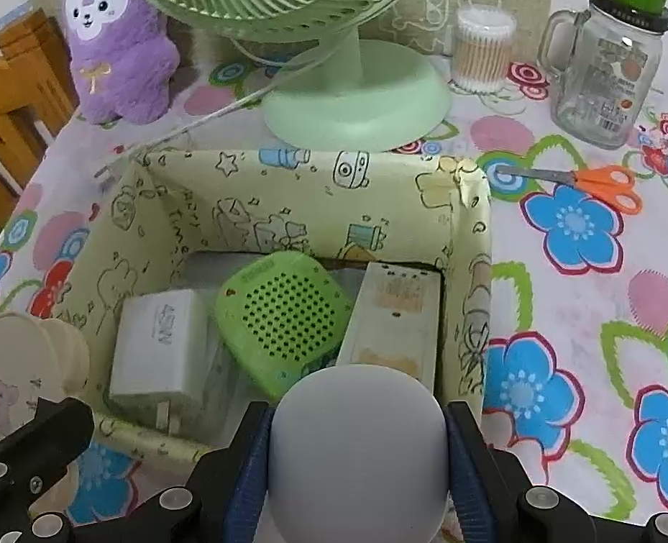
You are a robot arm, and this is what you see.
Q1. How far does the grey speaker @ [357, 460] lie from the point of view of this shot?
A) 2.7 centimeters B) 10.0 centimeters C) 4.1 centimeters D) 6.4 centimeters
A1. B) 10.0 centimeters

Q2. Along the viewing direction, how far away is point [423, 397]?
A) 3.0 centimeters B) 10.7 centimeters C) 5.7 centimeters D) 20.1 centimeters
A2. B) 10.7 centimeters

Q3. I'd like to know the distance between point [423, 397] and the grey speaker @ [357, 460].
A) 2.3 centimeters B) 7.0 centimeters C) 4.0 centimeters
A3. A) 2.3 centimeters

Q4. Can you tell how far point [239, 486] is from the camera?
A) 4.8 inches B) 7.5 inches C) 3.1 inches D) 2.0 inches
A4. C) 3.1 inches

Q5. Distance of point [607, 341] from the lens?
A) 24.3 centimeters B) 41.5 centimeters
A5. A) 24.3 centimeters

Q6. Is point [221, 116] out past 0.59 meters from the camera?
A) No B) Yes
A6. A) No

